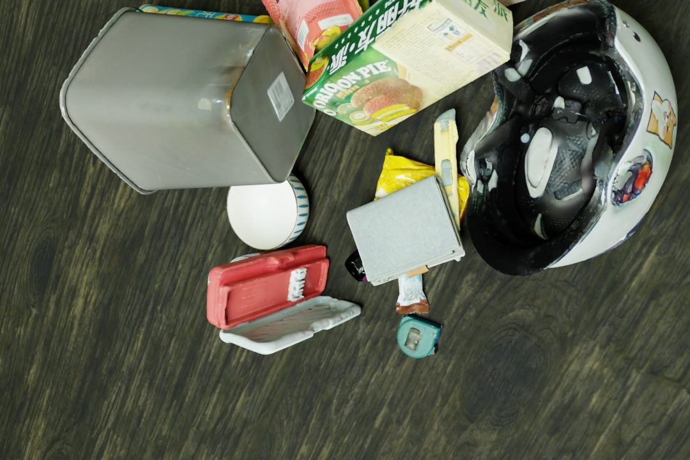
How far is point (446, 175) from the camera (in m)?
0.698
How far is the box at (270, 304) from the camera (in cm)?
73.5
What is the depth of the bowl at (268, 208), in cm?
81.5
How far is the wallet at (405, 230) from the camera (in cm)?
71.5
